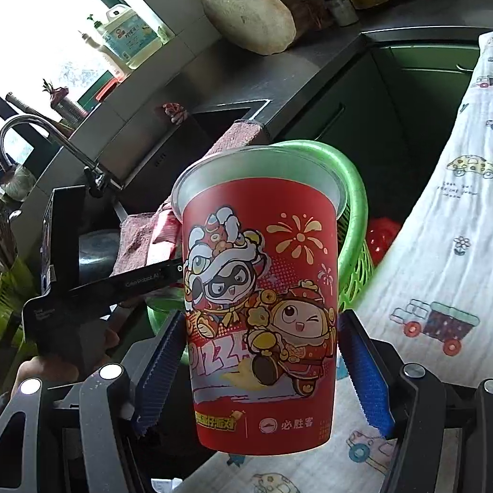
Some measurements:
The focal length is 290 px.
How wide does the hand have to open to take the red cup?
2 inches.

Could you estimate how far the red cup is from the camera?
4 inches.

depth from camera for the white plastic lid located at (249, 162)
4 inches.

